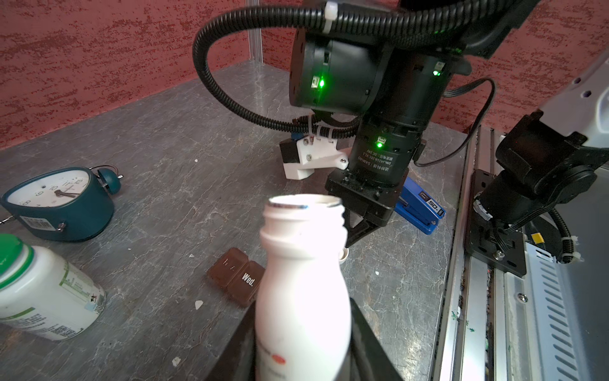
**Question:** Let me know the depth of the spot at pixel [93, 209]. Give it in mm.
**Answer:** 270 mm

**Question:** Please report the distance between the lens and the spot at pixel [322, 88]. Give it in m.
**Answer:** 0.154 m

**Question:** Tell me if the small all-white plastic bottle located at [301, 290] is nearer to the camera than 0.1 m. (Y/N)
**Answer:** Y

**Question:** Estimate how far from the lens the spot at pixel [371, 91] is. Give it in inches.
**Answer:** 6.2 in

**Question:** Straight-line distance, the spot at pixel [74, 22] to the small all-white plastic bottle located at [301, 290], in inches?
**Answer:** 25.0 in

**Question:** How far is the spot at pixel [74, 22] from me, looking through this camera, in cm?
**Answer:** 40.3 cm

